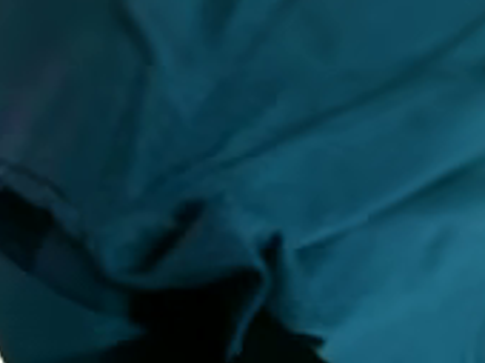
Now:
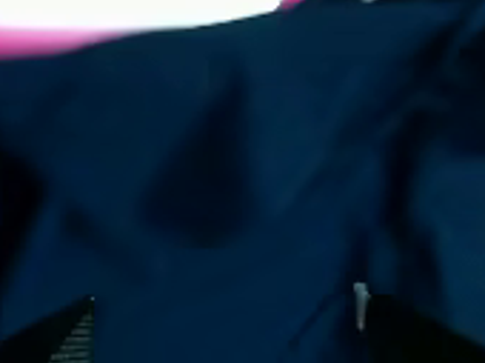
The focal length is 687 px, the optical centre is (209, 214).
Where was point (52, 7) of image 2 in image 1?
out of view
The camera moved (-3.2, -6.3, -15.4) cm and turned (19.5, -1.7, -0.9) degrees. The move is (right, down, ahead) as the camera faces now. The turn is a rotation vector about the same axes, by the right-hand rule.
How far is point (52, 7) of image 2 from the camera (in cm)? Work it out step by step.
Match in image 1: out of view, so can't triangulate
Depth ≈ 32.9 cm
